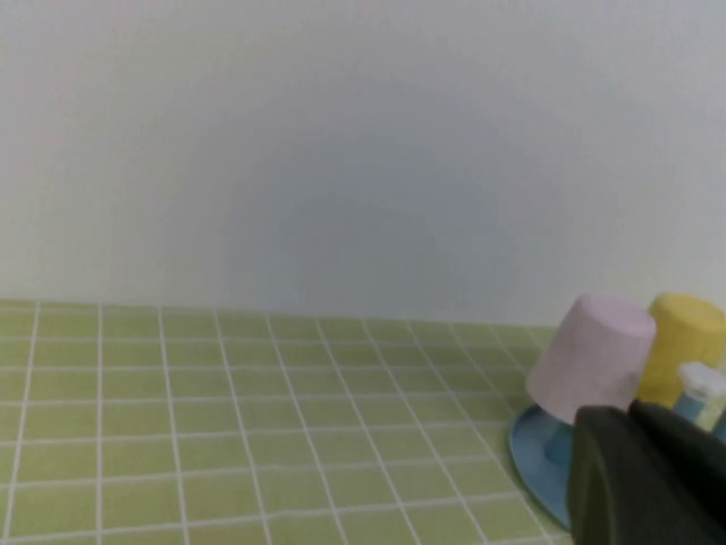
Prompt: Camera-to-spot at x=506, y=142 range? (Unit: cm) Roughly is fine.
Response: ~64 centimetres

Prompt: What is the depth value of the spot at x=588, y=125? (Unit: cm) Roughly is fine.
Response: ~66 centimetres

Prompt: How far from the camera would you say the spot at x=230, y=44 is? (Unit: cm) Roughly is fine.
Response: ~52 centimetres

